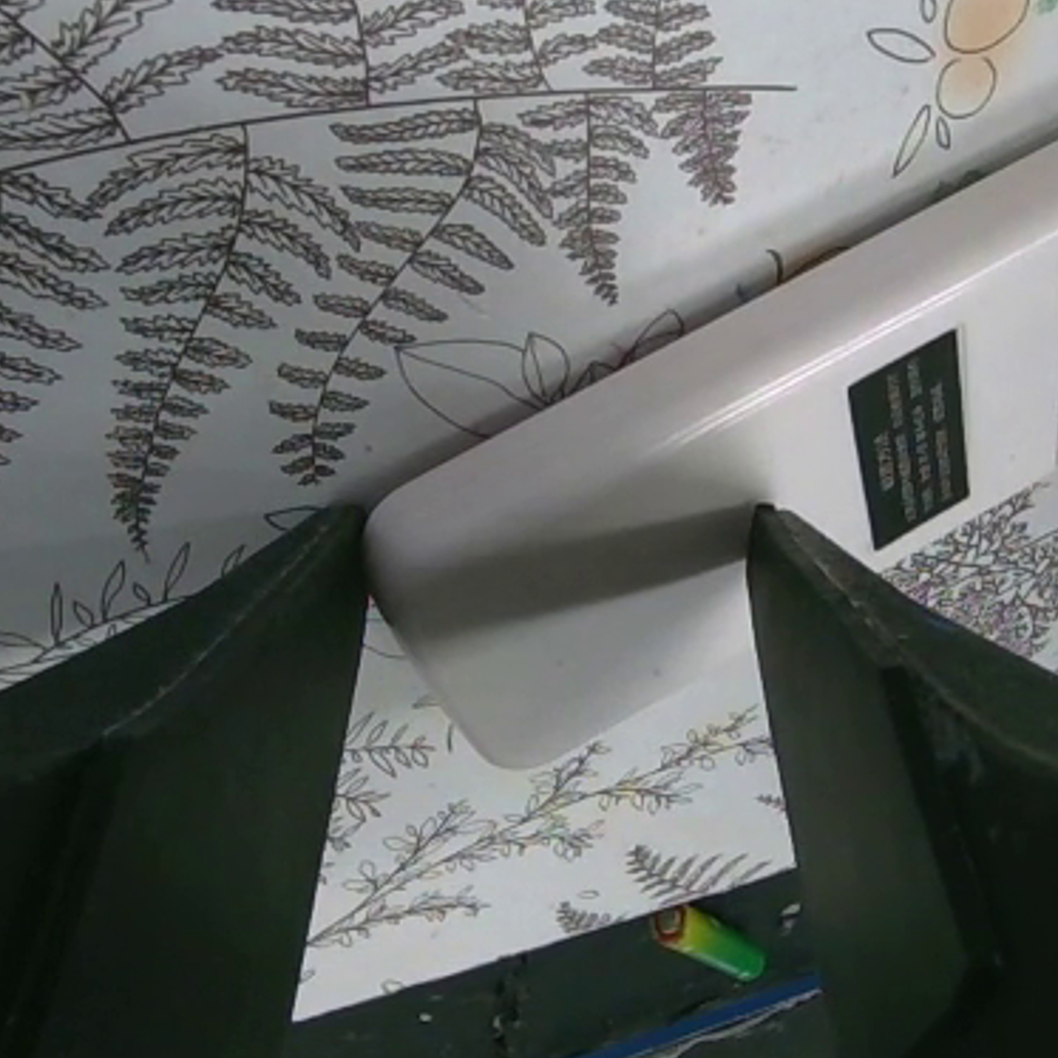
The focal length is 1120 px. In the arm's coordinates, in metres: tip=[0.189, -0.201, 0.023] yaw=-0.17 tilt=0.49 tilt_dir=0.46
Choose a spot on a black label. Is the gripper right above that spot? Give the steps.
Black label: at (906, 407)
Where the gripper would land: (554, 530)
Error right in the image ≈ 0.046 m
Error up in the image ≈ 0.014 m
Image right, in the arm's axes = (cos(yaw), sin(yaw)) = (cos(-0.17), sin(-0.17)) = (0.986, -0.169)
Image up, in the arm's axes = (-sin(yaw), cos(yaw)) = (0.169, 0.986)
Move = error right × image right + error up × image up = 0.046 × (0.986, -0.169) + 0.014 × (0.169, 0.986) = (0.048, 0.006) m
Target = tip + move = (0.189, -0.201) + (0.048, 0.006) = (0.237, -0.195) m
Distance to move = √(0.048² + 0.006²) = 0.048 m
Lined up (within 0.02 m)? 0.048 ≥ 0.02, so no
